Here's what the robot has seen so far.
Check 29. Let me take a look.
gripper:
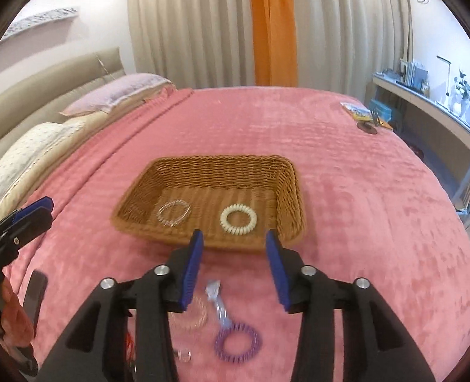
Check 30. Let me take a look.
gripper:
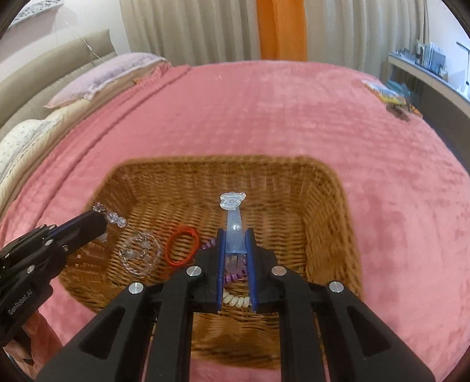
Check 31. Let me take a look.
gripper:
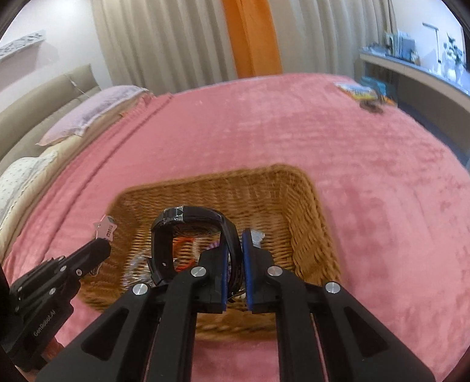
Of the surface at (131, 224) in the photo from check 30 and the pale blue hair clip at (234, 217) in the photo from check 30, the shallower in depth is the pale blue hair clip at (234, 217) in the photo from check 30.
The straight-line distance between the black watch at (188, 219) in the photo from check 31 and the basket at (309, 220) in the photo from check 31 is 12.2 cm.
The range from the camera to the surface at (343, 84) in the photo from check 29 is 145.0 cm.
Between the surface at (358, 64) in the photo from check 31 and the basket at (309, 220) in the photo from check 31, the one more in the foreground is the basket at (309, 220) in the photo from check 31.
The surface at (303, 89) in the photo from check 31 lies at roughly 67.7 cm from the camera.
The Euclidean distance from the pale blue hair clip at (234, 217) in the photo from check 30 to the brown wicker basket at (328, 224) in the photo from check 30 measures 8.8 cm.
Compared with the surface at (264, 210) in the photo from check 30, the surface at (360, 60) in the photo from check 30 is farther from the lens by 89.4 cm.
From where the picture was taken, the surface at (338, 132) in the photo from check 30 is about 32.3 cm away.
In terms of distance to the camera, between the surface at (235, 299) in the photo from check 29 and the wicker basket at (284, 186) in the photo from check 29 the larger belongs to the wicker basket at (284, 186) in the photo from check 29.
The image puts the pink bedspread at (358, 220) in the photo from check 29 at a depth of 27.8 cm.
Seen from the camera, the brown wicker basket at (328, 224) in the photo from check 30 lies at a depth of 15.5 cm.
